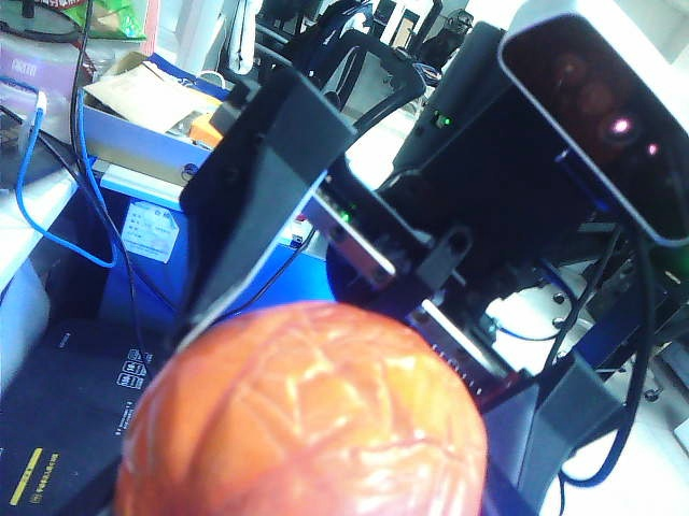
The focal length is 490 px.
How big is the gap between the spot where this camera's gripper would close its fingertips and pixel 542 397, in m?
0.083

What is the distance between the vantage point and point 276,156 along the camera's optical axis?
128 millimetres

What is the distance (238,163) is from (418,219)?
0.066m

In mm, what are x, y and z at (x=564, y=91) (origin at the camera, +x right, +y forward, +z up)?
(56, 130, 44)

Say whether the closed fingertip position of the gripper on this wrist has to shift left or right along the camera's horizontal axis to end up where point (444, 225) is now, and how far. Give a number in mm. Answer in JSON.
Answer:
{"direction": "right", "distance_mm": 41}

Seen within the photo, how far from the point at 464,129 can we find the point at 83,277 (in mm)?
730

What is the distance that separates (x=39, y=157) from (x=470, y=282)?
0.575m

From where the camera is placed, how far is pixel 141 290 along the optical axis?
756 millimetres

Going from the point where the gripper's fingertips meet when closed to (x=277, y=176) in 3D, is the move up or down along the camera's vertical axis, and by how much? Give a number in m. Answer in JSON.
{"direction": "up", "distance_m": 0.059}

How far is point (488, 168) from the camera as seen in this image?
0.157 metres

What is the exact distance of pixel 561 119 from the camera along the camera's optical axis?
0.135 m

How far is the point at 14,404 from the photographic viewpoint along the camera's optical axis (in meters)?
0.621

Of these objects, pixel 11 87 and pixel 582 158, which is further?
pixel 11 87

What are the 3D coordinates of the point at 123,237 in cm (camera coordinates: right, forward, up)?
(-32.6, 69.3, 3.1)

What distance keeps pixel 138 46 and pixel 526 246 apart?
2.878 ft

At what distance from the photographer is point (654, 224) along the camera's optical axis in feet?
0.448

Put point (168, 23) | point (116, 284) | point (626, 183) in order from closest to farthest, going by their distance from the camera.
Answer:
point (626, 183) → point (116, 284) → point (168, 23)

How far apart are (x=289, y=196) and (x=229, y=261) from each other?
1.09 inches

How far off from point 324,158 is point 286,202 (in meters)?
0.022

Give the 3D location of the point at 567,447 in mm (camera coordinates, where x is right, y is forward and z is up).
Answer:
(65, 149, -57)

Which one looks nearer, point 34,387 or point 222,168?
point 222,168

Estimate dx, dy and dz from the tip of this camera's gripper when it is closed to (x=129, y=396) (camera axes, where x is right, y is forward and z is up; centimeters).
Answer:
(-31.0, 60.5, -15.8)

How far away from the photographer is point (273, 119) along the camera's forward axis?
0.134 meters

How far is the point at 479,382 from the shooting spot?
169mm

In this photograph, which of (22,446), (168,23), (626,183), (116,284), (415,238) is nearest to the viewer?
(626,183)

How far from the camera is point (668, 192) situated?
13.1cm

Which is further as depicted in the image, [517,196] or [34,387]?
[34,387]
